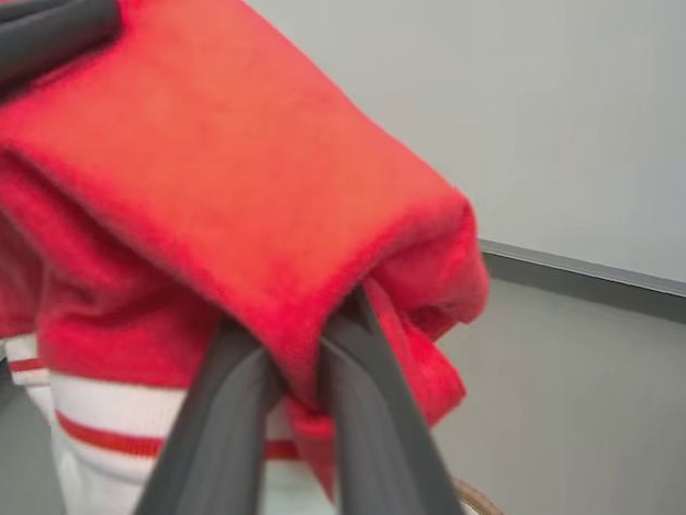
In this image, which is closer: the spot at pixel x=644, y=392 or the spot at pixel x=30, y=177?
The spot at pixel x=30, y=177, I think.
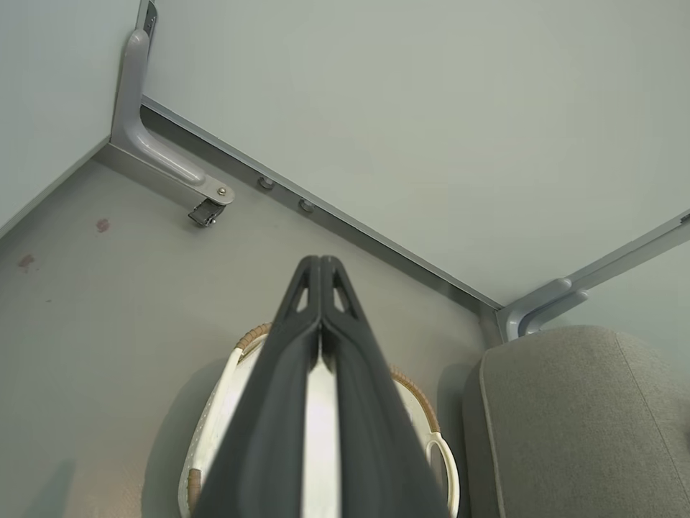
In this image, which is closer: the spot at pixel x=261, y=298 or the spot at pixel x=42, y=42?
The spot at pixel x=42, y=42, I think.
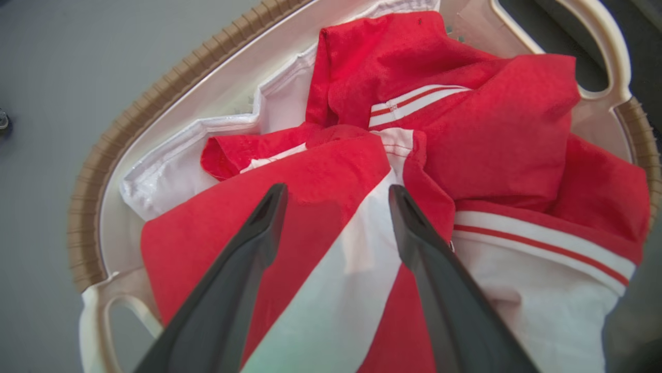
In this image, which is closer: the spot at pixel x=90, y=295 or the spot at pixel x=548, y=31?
The spot at pixel x=90, y=295, I think.
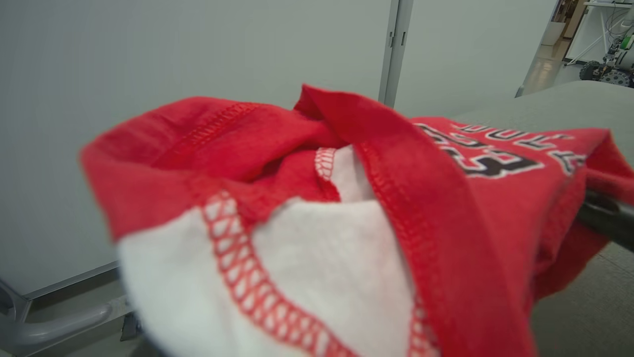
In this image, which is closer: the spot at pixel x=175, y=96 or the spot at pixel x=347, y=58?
The spot at pixel x=175, y=96, I think.
